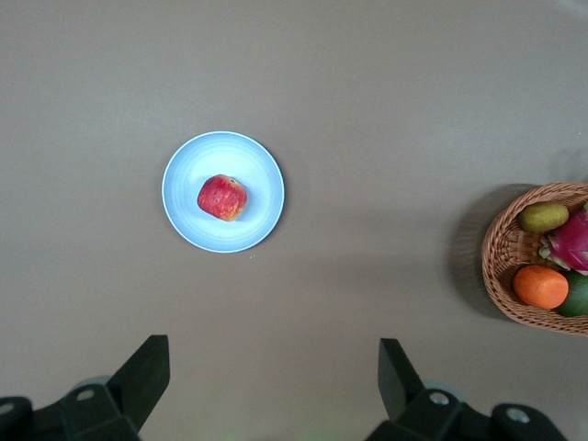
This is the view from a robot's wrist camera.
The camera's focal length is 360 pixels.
the blue plate @ x=230, y=153 width (real) ... 20.0cm
the yellow-green fruit @ x=539, y=216 width (real) ... 4.6cm
the apple @ x=223, y=195 width, estimated ... 6.9cm
